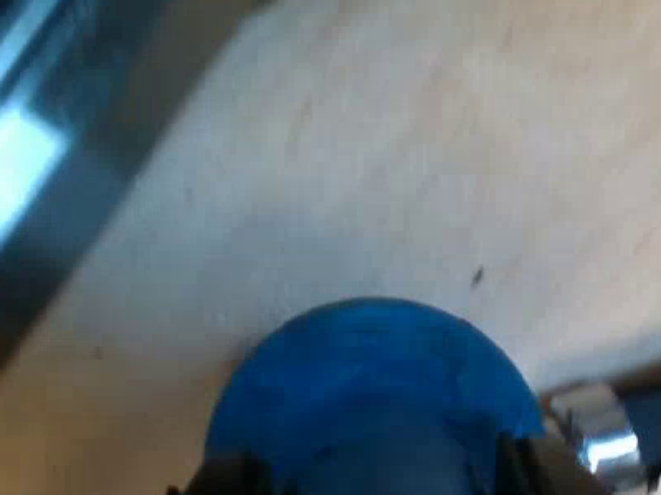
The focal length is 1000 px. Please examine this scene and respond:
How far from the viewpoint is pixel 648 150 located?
241mm

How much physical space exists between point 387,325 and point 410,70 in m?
0.114

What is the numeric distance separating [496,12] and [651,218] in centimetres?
6.2

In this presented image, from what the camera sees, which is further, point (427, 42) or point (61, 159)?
point (427, 42)

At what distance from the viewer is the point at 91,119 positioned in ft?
0.599

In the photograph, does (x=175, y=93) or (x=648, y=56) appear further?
(x=648, y=56)

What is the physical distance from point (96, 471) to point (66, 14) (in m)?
0.099

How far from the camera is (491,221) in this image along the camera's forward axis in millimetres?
236

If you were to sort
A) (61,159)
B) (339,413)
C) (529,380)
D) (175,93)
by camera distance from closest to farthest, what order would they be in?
1. (339,413)
2. (61,159)
3. (175,93)
4. (529,380)

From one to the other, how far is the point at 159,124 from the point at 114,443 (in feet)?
0.233

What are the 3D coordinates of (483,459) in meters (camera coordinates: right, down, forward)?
(0.020, 0.028, 0.129)

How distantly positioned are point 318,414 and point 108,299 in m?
0.107

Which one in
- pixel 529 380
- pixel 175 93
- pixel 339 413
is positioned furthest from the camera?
pixel 529 380

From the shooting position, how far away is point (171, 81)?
202 mm

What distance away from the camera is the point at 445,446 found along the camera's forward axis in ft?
0.374

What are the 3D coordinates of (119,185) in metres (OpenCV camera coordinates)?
(-0.042, -0.012, 0.204)

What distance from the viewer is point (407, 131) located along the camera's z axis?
0.238 m

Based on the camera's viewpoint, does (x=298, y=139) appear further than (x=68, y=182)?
Yes

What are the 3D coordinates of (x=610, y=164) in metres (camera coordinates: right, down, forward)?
(0.067, -0.020, 0.240)

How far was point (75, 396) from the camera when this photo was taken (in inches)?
8.75

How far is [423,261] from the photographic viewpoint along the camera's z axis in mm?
233

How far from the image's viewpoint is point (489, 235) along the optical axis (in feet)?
0.772

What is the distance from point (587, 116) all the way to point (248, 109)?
0.265ft
